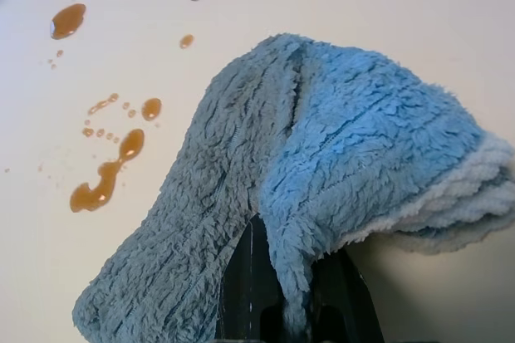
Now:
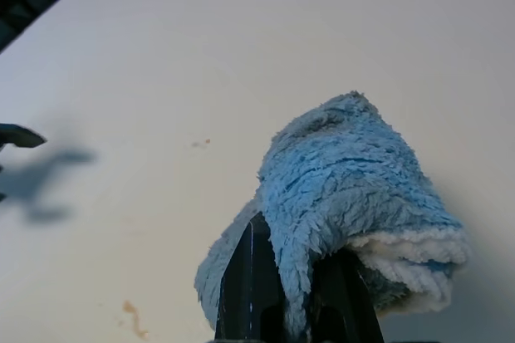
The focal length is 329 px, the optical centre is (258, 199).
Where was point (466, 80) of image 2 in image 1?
out of view
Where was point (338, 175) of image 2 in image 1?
moved
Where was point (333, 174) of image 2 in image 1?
moved
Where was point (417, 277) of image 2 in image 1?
moved
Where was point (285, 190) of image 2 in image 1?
moved
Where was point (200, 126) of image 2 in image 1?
out of view
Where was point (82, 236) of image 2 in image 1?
out of view
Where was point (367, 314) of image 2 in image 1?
on the gripper
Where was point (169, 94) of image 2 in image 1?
out of view
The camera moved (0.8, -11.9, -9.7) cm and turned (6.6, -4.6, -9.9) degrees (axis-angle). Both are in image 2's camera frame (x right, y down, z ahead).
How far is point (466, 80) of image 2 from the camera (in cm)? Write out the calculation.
In image 1: out of view, so can't triangulate
Depth by eye ~ 28.3 cm
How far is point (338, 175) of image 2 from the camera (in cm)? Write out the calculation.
In image 1: it moved, so can't triangulate
Depth by eye ~ 9.9 cm
